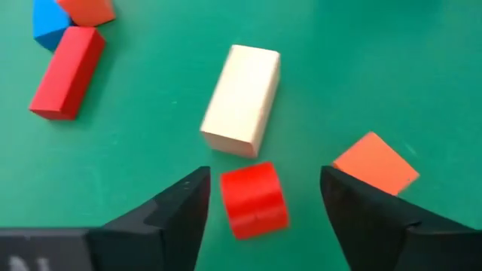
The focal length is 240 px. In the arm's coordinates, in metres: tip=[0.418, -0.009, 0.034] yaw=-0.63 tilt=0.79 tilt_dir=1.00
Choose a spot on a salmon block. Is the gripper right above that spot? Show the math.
Salmon block: pixel (376, 161)
Spot straight below the gripper: (264, 187)
Offset right in the image ≈ 0.061 m
Offset up in the image ≈ 0.015 m
Image right, in the arm's axes = (cos(yaw), sin(yaw)) = (cos(-0.63), sin(-0.63)) = (0.808, -0.589)
Image up, in the arm's axes = (-sin(yaw), cos(yaw)) = (0.589, 0.808)
Move = offset right × image right + offset up × image up = 0.061 × (0.808, -0.589) + 0.015 × (0.589, 0.808) = (0.058, -0.024) m
Target = tip + move = (0.418, -0.009) + (0.058, -0.024) = (0.476, -0.033) m
Length of the move = √(0.058² + (-0.024)²) = 0.063 m
Lined up (within 0.02 m)? 0.063 ≥ 0.02, so no
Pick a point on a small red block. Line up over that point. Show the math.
Small red block: pixel (255, 199)
Spot straight below the gripper: (264, 187)
Offset right in the image ≈ -0.005 m
Offset up in the image ≈ -0.005 m
Image right, in the arm's axes = (cos(yaw), sin(yaw)) = (cos(-0.63), sin(-0.63)) = (0.808, -0.589)
Image up, in the arm's axes = (-sin(yaw), cos(yaw)) = (0.589, 0.808)
Move = offset right × image right + offset up × image up = -0.005 × (0.808, -0.589) + (-0.005) × (0.589, 0.808) = (-0.007, -0.001) m
Target = tip + move = (0.418, -0.009) + (-0.007, -0.001) = (0.411, -0.010) m
Length of the move = √((-0.007)² + (-0.001)²) = 0.007 m
Lined up before the move (within 0.02 m)? 0.007 < 0.02, so yes
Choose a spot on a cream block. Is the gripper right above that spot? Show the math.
Cream block: pixel (241, 99)
Spot straight below the gripper: (264, 187)
Offset right in the image ≈ -0.011 m
Offset up in the image ≈ 0.048 m
Image right, in the arm's axes = (cos(yaw), sin(yaw)) = (cos(-0.63), sin(-0.63)) = (0.808, -0.589)
Image up, in the arm's axes = (-sin(yaw), cos(yaw)) = (0.589, 0.808)
Move = offset right × image right + offset up × image up = -0.011 × (0.808, -0.589) + 0.048 × (0.589, 0.808) = (0.019, 0.045) m
Target = tip + move = (0.418, -0.009) + (0.019, 0.045) = (0.437, 0.036) m
Length of the move = √(0.019² + 0.045²) = 0.049 m
Lined up (within 0.02 m)? 0.049 ≥ 0.02, so no
